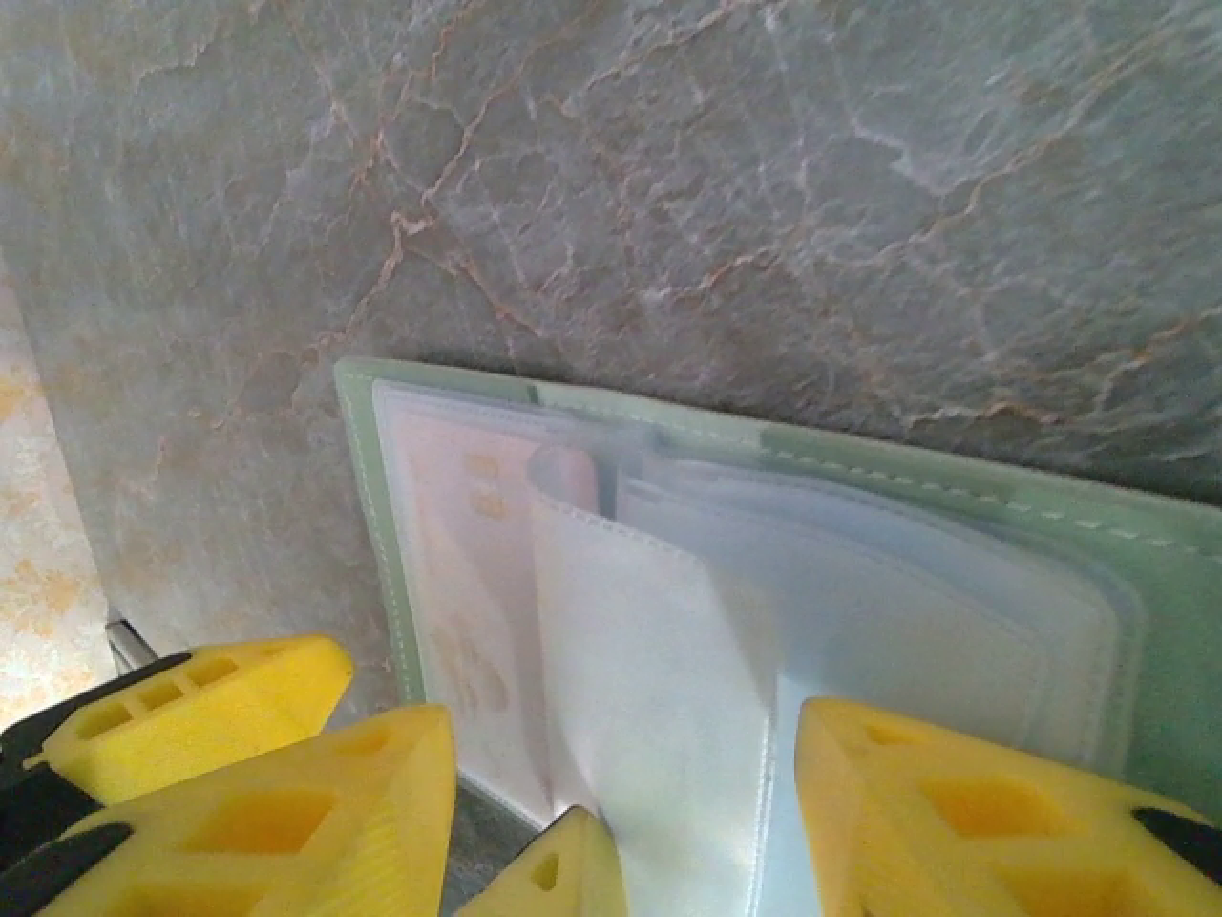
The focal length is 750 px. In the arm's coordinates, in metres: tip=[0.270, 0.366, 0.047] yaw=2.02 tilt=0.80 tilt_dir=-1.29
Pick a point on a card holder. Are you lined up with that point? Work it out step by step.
Card holder: at (955, 478)
Spot straight below the gripper: (709, 674)
Offset right in the image ≈ 0.026 m
Offset up in the image ≈ 0.033 m
Image right, in the arm's axes = (cos(yaw), sin(yaw)) = (cos(2.02), sin(2.02)) = (-0.434, 0.901)
Image up, in the arm's axes = (-sin(yaw), cos(yaw)) = (-0.901, -0.434)
Move = offset right × image right + offset up × image up = 0.026 × (-0.434, 0.901) + 0.033 × (-0.901, -0.434) = (-0.041, 0.009) m
New position = tip + move = (0.270, 0.366) + (-0.041, 0.009) = (0.229, 0.375) m
Length of the move = √((-0.041)² + 0.009²) = 0.042 m
Lined up (within 0.02 m)? 0.042 ≥ 0.02, so no
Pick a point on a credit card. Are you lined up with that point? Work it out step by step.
Credit card: at (459, 574)
Spot straight below the gripper: (709, 674)
Offset right in the image ≈ -0.061 m
Offset up in the image ≈ -0.007 m (measured parallel to the ground, though from here the point appears above the landing spot)
Image right, in the arm's axes = (cos(yaw), sin(yaw)) = (cos(2.02), sin(2.02)) = (-0.434, 0.901)
Image up, in the arm's axes = (-sin(yaw), cos(yaw)) = (-0.901, -0.434)
Move = offset right × image right + offset up × image up = -0.061 × (-0.434, 0.901) + (-0.007) × (-0.901, -0.434) = (0.033, -0.052) m
New position = tip + move = (0.270, 0.366) + (0.033, -0.052) = (0.303, 0.314) m
Length of the move = √(0.033² + (-0.052)²) = 0.062 m
Lined up (within 0.02 m)? 0.062 ≥ 0.02, so no
